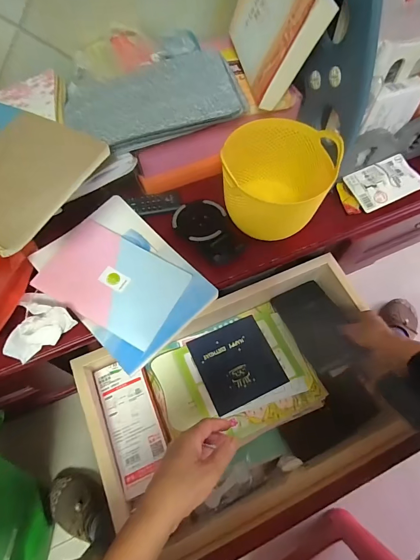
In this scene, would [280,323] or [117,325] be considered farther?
[280,323]

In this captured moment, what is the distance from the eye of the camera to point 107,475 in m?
0.487

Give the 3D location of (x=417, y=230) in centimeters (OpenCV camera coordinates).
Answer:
(48.0, -11.4, 76.7)

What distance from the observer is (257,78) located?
0.515 m

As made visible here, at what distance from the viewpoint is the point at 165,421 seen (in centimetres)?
58.3

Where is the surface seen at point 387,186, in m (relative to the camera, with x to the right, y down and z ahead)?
(0.320, -0.170, 0.599)

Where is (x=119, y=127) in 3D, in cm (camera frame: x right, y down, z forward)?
(-12.5, -21.0, 45.7)

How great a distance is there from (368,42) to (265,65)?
5.53 inches

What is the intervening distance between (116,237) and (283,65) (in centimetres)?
36.0

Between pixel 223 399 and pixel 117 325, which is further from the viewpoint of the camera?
pixel 223 399

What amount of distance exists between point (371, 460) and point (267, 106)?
531mm

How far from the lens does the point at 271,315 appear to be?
0.689 m

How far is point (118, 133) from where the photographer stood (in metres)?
0.454

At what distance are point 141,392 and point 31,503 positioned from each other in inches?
11.49

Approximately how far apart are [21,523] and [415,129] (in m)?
0.978

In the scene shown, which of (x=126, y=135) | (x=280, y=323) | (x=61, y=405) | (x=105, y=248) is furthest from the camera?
(x=61, y=405)

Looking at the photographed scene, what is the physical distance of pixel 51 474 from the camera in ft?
2.328

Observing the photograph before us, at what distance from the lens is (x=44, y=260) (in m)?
0.536

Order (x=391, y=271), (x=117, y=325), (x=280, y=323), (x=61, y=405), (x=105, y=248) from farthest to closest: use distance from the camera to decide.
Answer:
(x=391, y=271) → (x=61, y=405) → (x=280, y=323) → (x=105, y=248) → (x=117, y=325)

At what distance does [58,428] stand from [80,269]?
0.437 m

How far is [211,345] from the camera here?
0.651 m

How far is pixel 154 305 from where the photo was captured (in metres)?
0.516

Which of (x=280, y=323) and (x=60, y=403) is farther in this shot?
(x=60, y=403)
